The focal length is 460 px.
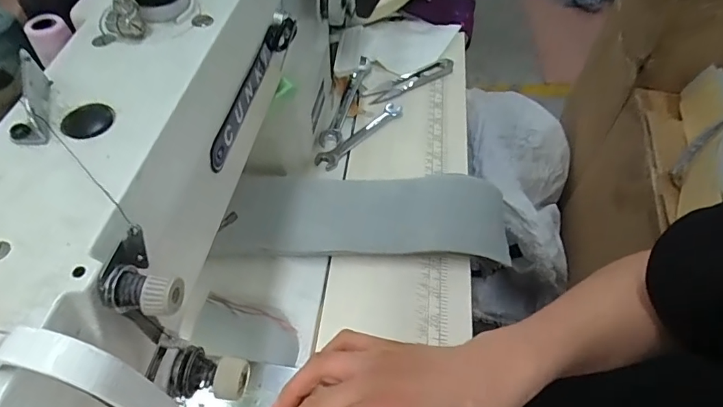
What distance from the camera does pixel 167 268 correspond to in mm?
257

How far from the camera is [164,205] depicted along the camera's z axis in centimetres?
25.5

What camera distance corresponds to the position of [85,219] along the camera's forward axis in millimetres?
163

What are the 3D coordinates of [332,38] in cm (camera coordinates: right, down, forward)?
(-3.1, -17.9, 49.2)

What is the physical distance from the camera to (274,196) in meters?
0.398

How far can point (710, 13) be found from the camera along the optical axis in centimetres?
76.8

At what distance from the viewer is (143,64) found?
0.729 feet

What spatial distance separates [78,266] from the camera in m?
0.152

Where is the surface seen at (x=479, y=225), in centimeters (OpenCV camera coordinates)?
(10.3, 1.9, 40.3)

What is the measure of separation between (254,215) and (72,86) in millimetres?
199

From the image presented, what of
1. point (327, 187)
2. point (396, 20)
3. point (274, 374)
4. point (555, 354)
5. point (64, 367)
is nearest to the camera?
point (64, 367)

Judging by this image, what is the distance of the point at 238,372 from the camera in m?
0.223

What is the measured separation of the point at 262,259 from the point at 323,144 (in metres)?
0.149

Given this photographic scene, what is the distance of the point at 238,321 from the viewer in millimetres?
361

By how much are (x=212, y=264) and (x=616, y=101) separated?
1.068m

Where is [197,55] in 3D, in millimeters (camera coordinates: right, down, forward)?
(-82, -74, 225)

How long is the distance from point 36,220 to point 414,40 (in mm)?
493

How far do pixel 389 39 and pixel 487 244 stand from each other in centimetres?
29.4

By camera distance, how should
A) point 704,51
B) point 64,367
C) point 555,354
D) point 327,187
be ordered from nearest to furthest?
point 64,367
point 555,354
point 327,187
point 704,51

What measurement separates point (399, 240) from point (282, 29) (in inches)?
7.30

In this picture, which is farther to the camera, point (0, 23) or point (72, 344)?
point (0, 23)

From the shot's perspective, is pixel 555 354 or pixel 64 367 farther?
pixel 555 354

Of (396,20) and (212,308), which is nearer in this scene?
(212,308)
